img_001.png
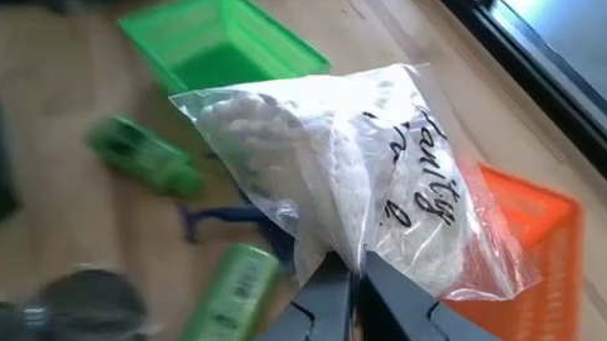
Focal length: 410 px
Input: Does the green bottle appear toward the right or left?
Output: left
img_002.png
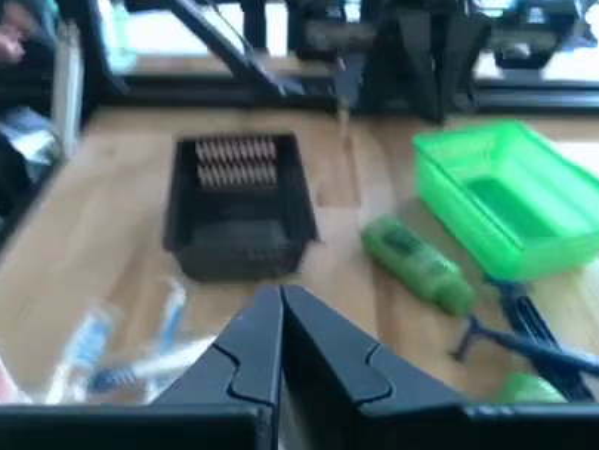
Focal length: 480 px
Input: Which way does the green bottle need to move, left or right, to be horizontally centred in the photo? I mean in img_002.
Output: left
